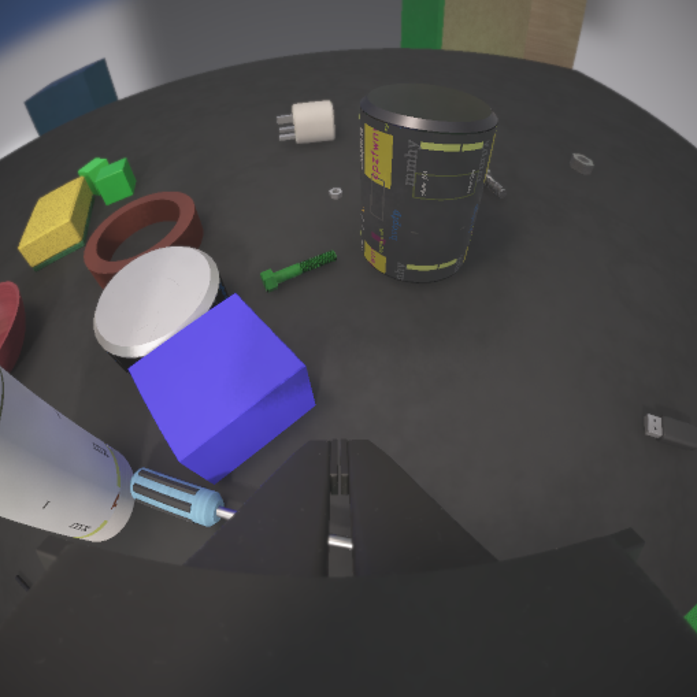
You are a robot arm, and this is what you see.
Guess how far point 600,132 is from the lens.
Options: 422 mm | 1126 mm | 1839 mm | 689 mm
422 mm
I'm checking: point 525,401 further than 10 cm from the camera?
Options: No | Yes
Yes
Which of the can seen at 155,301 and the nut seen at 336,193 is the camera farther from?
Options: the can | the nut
the nut
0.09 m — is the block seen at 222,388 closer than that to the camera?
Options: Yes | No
No
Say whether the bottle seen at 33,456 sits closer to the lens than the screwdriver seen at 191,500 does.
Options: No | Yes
Yes
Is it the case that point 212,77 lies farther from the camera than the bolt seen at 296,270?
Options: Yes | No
Yes
